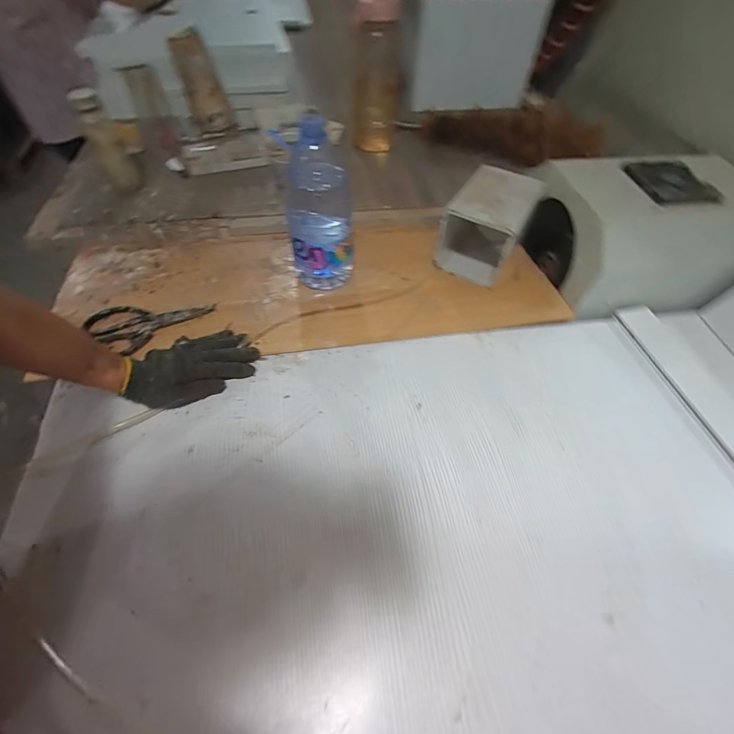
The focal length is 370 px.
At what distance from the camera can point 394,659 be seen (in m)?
0.366

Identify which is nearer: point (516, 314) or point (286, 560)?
point (286, 560)

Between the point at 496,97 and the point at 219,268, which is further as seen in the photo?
the point at 496,97

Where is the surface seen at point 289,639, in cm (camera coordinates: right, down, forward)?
(-7.8, 27.9, 37.7)

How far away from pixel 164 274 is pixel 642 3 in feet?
3.963

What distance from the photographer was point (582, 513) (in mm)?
450

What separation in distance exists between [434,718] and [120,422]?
0.495m

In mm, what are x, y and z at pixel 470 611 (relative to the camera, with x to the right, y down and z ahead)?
(111, 261, 389)

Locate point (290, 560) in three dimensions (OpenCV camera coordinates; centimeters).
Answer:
(-8.6, 22.0, 41.7)

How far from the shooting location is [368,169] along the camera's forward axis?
2.640 ft

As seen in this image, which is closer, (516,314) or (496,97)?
(516,314)

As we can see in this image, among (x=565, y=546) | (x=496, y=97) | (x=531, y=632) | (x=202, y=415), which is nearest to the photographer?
(x=531, y=632)

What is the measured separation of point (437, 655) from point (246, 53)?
145.4 cm

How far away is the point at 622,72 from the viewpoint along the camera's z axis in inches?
35.62

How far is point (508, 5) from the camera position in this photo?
2.953ft

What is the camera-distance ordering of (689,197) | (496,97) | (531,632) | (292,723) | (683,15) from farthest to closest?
(496,97) > (683,15) > (689,197) > (531,632) > (292,723)

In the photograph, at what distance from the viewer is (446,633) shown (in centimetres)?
37.6

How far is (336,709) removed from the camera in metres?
0.347

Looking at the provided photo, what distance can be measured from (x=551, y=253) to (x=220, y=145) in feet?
2.399

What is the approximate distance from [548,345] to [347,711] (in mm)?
542

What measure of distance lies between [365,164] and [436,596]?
818mm

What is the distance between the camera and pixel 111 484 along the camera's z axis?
463mm

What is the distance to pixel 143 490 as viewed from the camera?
458mm
